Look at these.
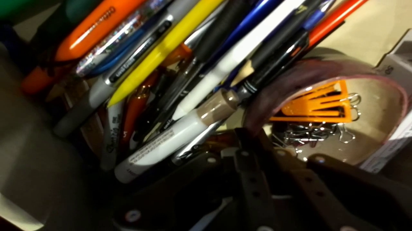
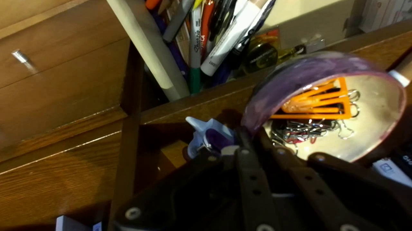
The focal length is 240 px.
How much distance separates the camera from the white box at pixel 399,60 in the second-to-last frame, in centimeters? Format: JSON {"value_cm": 17.0}
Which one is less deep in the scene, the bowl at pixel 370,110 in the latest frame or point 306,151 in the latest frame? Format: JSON {"value": "bowl at pixel 370,110 in the latest frame"}
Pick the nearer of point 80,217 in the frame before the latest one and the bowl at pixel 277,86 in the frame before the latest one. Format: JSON {"value": "bowl at pixel 277,86 in the frame before the latest one"}
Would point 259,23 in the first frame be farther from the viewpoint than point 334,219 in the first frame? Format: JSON {"value": true}
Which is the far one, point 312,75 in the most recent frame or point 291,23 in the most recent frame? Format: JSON {"value": "point 291,23 in the most recent frame"}
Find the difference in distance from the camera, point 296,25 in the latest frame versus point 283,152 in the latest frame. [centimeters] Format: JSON {"value_cm": 15.8}
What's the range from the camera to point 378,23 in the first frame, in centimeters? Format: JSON {"value_cm": 16.0}
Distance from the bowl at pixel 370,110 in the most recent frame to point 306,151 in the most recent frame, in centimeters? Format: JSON {"value_cm": 5.6}
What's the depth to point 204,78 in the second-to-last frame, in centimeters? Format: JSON {"value_cm": 14.7}
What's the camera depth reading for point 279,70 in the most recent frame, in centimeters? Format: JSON {"value_cm": 15.6}
